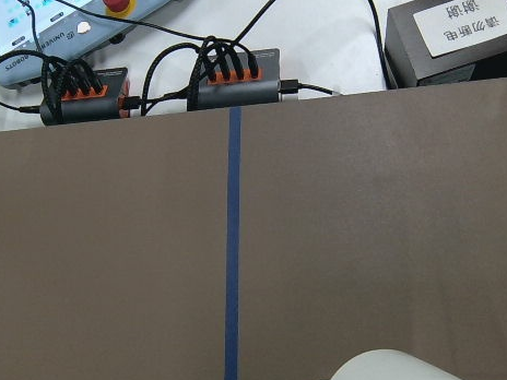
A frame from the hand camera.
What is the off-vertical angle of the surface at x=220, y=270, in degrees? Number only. 90
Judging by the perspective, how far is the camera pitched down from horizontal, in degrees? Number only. 68
